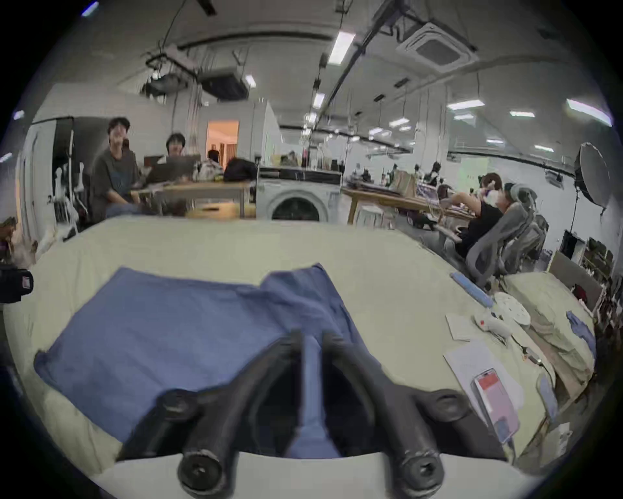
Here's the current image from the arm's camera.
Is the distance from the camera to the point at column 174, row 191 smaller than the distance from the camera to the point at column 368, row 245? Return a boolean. false
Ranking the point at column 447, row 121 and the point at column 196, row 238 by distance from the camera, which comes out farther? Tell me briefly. The point at column 447, row 121, by depth.
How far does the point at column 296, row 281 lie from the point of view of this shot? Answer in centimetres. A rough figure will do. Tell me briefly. 37 cm or so.
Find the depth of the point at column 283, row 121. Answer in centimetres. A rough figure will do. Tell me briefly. 677 cm from the camera.
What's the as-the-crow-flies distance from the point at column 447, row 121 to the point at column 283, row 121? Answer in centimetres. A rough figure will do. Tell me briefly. My estimate is 660 cm.
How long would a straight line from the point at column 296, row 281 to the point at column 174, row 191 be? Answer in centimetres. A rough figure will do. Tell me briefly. roughly 114 cm
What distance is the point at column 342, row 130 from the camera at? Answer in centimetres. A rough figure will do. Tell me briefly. 719 cm from the camera.
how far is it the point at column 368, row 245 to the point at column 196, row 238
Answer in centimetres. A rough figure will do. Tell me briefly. That's roughly 72 cm.
